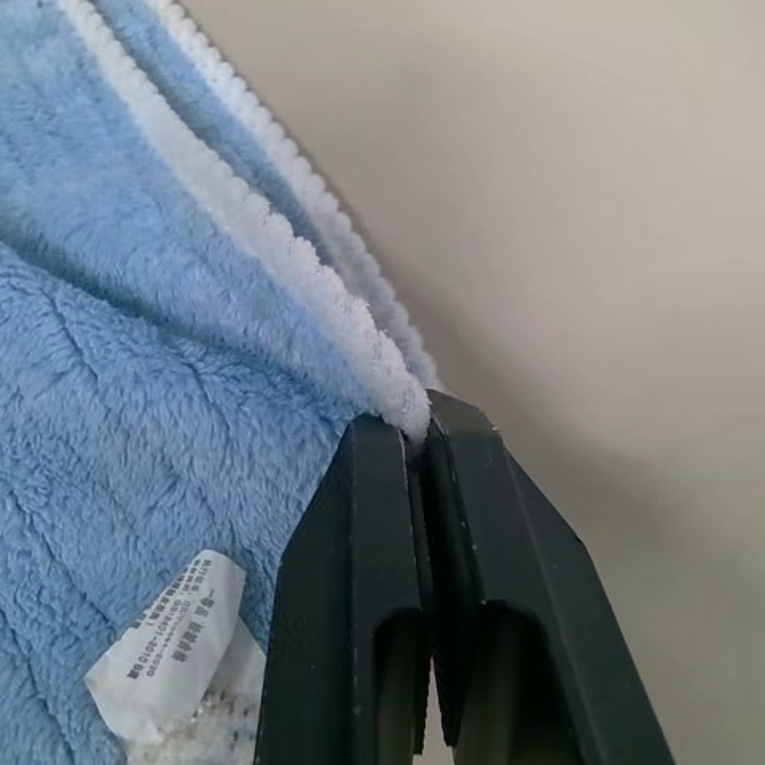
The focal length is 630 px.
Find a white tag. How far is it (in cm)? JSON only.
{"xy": [150, 681], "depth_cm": 8.6}
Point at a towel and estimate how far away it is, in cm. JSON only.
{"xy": [125, 325], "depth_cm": 10.7}
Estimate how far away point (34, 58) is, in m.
0.135
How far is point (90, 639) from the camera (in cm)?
9.8
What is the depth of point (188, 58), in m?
0.126
